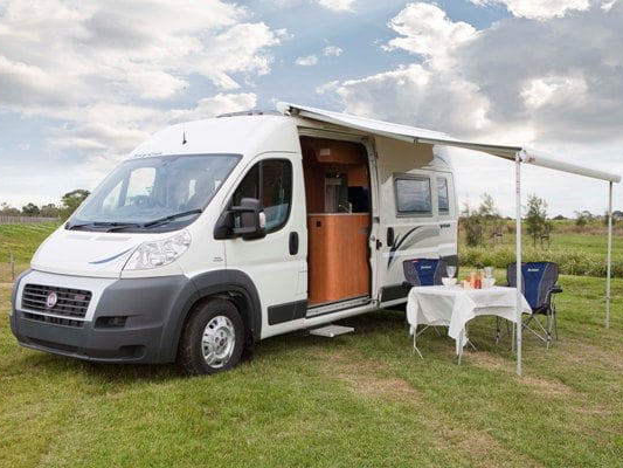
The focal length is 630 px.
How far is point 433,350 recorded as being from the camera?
7.02 meters

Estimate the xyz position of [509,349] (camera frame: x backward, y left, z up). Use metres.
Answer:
(-7.21, -2.26, -1.31)

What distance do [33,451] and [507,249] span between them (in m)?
16.3

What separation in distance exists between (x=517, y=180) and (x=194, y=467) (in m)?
3.91

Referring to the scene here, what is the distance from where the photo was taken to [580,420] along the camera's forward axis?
4830 mm

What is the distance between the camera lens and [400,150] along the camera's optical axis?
814 cm

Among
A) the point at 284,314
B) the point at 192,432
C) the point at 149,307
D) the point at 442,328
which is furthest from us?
the point at 442,328

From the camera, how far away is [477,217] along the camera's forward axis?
2379 cm

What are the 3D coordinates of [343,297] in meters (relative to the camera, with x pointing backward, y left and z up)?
(-7.39, -0.37, -0.74)

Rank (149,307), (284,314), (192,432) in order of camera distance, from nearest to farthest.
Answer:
(192,432) < (149,307) < (284,314)

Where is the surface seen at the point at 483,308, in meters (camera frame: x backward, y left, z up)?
(-6.59, -1.79, -0.78)

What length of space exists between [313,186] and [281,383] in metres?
3.29

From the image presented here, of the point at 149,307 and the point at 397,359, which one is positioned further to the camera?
the point at 397,359

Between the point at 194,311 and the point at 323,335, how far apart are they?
180 cm

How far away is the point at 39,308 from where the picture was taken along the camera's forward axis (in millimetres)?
5598

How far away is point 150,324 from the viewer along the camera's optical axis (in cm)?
524

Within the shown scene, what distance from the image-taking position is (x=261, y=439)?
4.31 meters

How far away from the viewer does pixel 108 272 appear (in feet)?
17.2

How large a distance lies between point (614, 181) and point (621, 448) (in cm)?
509

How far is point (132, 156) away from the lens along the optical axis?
6782mm

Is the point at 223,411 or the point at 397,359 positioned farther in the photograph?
the point at 397,359

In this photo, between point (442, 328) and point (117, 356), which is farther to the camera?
point (442, 328)

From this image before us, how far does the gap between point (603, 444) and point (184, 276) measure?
11.3 feet
